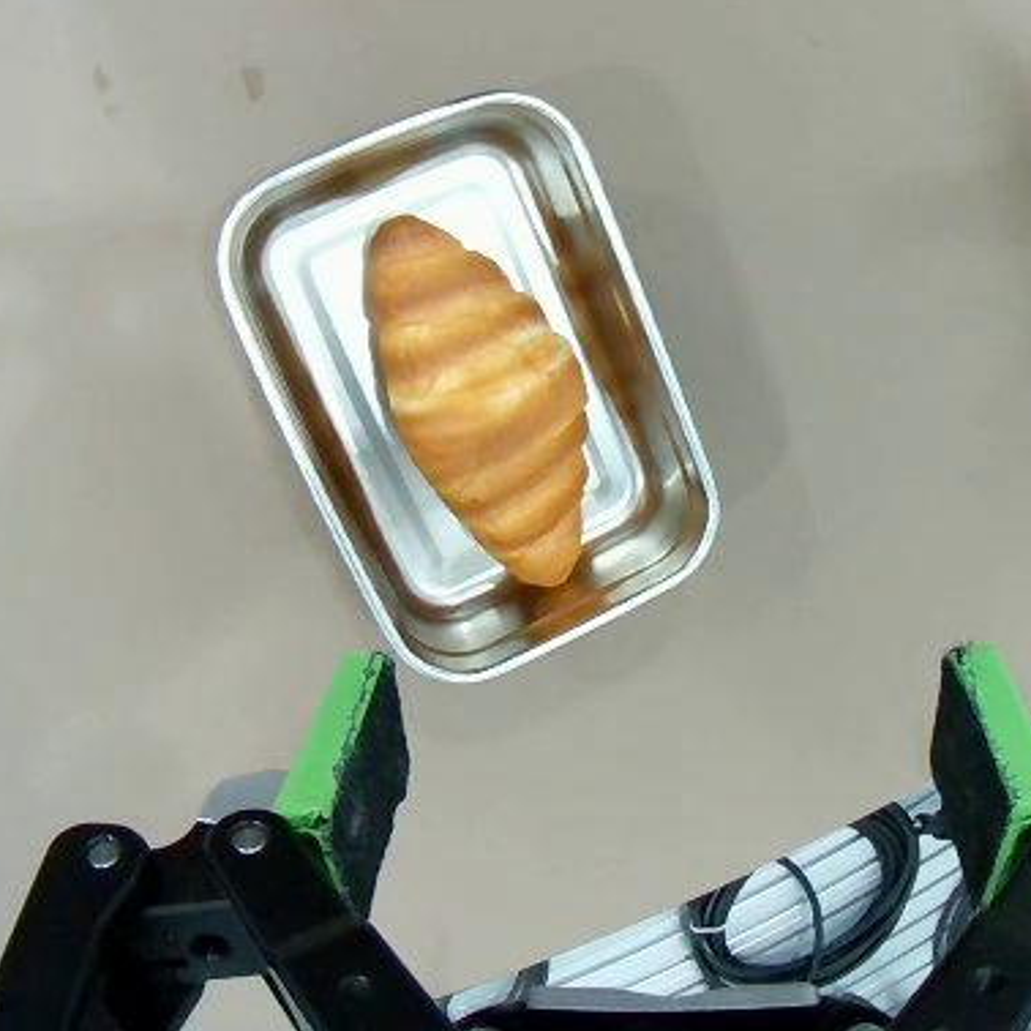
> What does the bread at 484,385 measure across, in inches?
2.6 in
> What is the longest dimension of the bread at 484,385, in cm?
12.7 cm
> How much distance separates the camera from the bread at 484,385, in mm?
328 mm
